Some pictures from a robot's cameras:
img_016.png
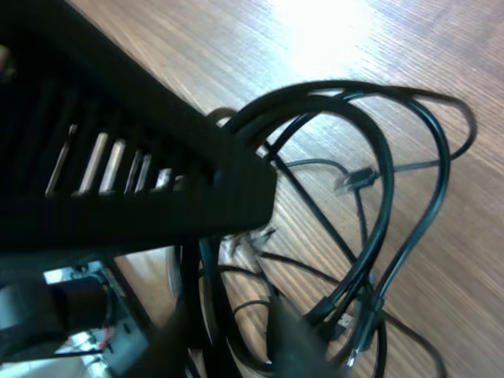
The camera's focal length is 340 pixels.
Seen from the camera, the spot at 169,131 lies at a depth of 7.2 cm.
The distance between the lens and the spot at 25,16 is 6.1 cm.
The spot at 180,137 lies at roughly 7.3 cm from the camera.
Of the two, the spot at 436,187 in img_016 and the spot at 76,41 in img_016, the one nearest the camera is the spot at 76,41 in img_016.
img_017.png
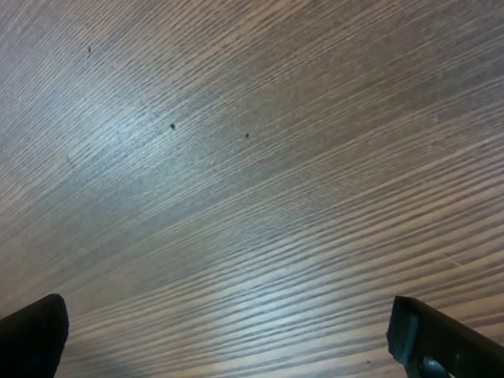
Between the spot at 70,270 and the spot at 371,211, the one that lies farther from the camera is the spot at 70,270.
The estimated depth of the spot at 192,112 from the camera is 23.3 cm.
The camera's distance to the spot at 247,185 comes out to 24.5 cm.
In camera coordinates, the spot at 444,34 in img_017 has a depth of 18.7 cm.
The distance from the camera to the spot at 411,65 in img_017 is 19.6 cm.
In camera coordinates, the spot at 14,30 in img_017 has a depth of 24.0 cm.
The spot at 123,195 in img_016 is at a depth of 6.6 cm.
